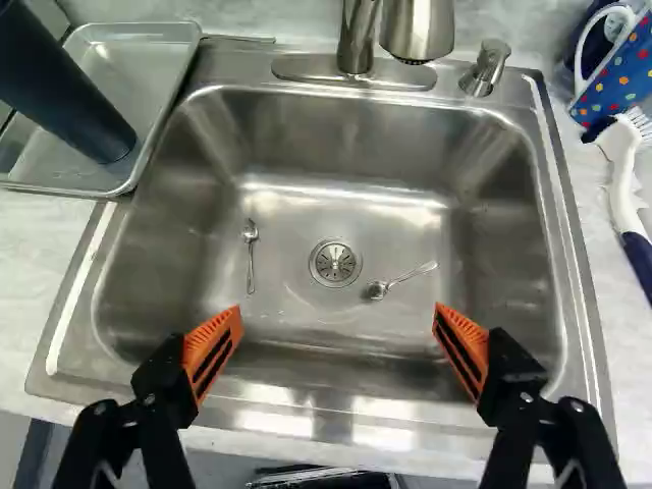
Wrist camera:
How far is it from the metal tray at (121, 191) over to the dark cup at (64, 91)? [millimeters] About 109 millimeters, straight-line.
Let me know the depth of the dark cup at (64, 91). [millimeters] 242 millimeters.
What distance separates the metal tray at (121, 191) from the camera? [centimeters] It's about 28.8 centimeters away.
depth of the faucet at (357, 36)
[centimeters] About 30.9 centimeters from the camera.
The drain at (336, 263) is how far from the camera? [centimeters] About 51.0 centimeters from the camera.
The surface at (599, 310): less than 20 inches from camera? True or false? true
